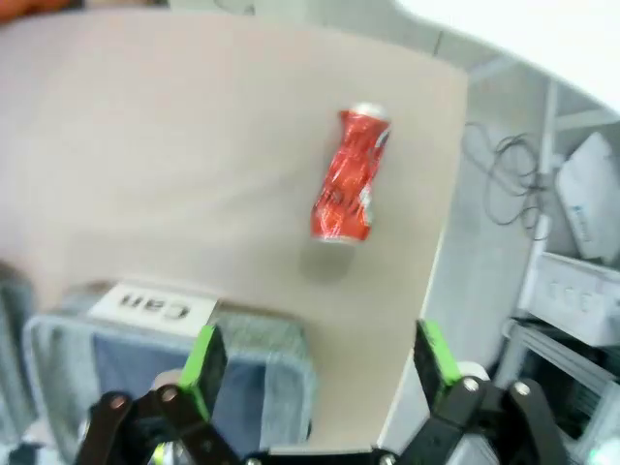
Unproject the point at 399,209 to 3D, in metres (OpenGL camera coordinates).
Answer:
(0.090, 0.030, -0.347)

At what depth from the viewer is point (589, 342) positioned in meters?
0.927

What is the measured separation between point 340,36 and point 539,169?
4.403ft

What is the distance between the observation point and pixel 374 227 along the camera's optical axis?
1.139 ft

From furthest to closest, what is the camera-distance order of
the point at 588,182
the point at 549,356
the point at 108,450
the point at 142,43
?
1. the point at 588,182
2. the point at 549,356
3. the point at 142,43
4. the point at 108,450

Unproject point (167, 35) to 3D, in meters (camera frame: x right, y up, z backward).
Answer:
(-0.152, 0.216, -0.305)

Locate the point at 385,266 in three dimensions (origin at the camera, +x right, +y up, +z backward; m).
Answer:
(0.077, -0.028, -0.354)

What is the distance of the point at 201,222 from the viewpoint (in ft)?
1.099

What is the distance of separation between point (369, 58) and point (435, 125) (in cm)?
9.7

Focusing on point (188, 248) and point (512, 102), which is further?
point (512, 102)

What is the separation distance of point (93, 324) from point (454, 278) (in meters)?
1.286

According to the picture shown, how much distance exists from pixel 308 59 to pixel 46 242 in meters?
0.355

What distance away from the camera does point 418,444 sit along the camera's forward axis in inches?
2.88

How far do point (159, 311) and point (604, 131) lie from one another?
1.858m

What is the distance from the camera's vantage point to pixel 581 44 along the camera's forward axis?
1.122ft

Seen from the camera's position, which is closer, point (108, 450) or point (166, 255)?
point (108, 450)

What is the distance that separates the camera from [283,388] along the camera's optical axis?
345 mm

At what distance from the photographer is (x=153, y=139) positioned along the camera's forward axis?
320 mm

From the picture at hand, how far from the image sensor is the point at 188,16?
30.4 cm

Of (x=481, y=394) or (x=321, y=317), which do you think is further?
(x=321, y=317)

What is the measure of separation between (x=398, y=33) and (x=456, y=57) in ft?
0.803

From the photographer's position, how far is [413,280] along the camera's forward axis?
358 mm

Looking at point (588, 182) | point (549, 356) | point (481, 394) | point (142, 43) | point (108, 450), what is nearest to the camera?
point (108, 450)
